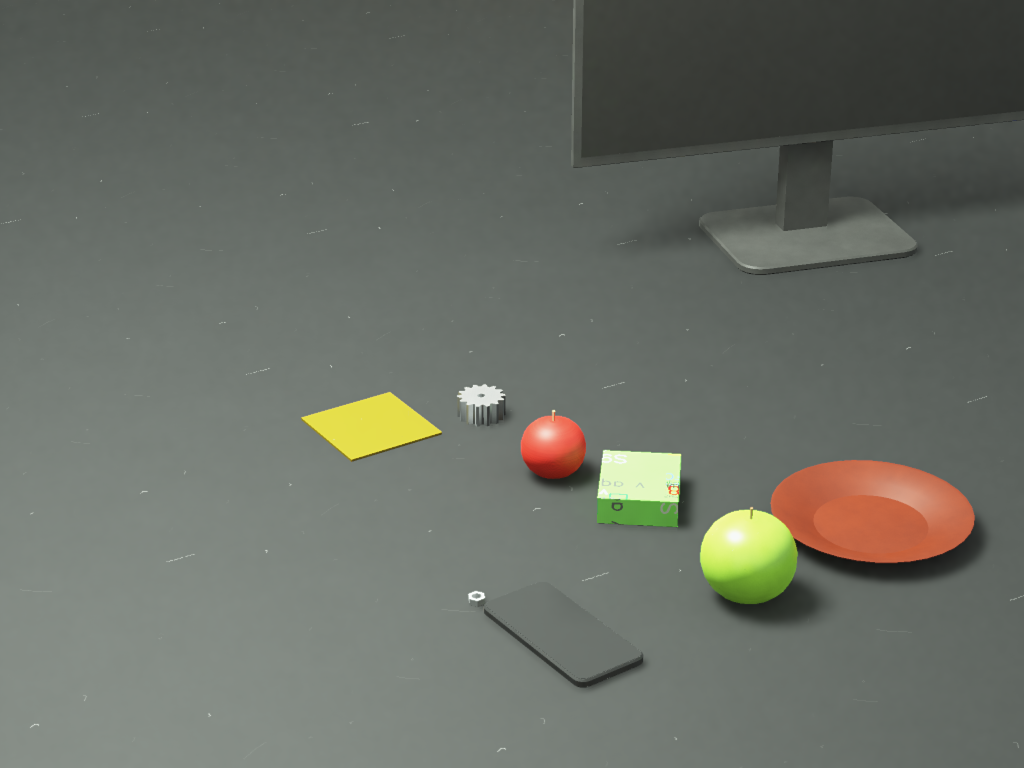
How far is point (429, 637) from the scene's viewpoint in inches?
71.21

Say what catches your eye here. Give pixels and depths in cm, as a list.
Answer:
- phone [563,634]: 179.8 cm
- gear [481,405]: 213.1 cm

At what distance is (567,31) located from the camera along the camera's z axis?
323.6 centimetres

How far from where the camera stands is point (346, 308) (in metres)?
2.378

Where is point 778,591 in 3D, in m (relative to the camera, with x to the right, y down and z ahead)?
(0.223, 0.174, 1.831)

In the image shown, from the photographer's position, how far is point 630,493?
1966 millimetres

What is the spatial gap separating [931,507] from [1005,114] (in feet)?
2.410

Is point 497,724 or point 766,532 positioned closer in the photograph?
point 497,724

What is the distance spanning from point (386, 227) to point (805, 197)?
491mm

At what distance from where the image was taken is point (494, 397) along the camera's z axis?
2.144m

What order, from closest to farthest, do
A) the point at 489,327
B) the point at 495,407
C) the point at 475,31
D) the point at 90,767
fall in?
1. the point at 90,767
2. the point at 495,407
3. the point at 489,327
4. the point at 475,31

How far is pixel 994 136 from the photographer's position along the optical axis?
284.8cm

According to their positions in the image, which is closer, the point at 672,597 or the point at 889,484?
the point at 672,597

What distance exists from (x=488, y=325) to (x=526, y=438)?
335 millimetres

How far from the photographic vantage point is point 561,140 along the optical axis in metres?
2.834

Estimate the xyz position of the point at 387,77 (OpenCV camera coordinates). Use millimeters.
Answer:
(-174, -428, 3053)

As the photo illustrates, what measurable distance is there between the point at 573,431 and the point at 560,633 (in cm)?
27.6

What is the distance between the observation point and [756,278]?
2.449 m
